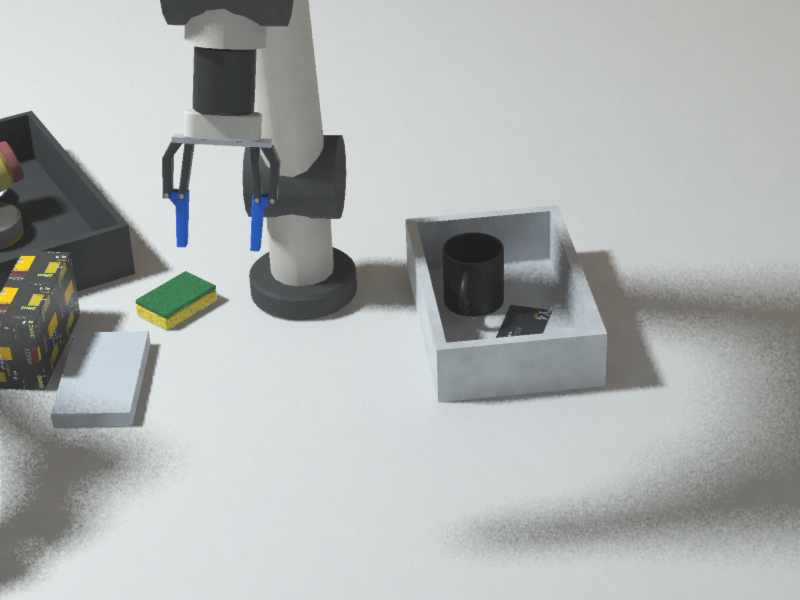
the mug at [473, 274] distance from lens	2.27 metres
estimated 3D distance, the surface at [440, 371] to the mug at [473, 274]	0.18 metres
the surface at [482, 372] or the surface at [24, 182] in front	The surface at [482, 372]
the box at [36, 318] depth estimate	2.17 metres
